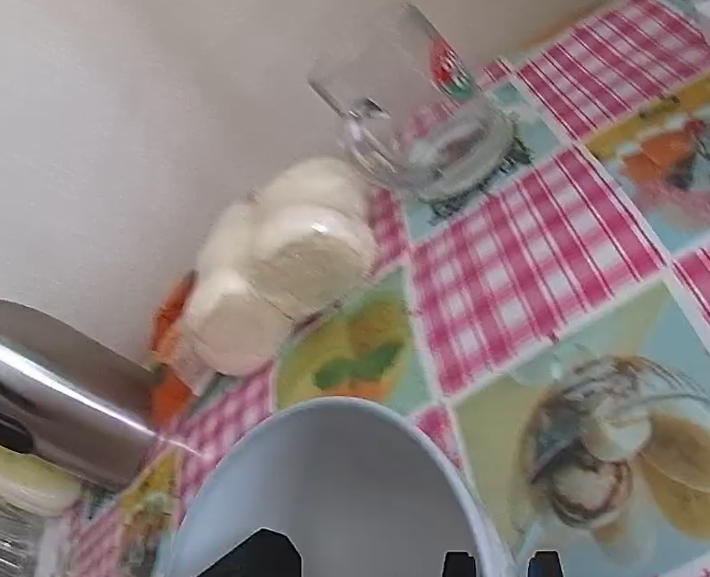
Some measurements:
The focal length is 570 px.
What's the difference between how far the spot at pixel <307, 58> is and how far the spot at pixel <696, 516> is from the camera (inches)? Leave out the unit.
13.2
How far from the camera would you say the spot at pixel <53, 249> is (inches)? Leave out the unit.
22.5
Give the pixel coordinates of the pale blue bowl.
<349, 519>
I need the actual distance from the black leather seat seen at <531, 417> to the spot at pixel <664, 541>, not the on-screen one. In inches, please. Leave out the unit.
Black leather seat not visible.
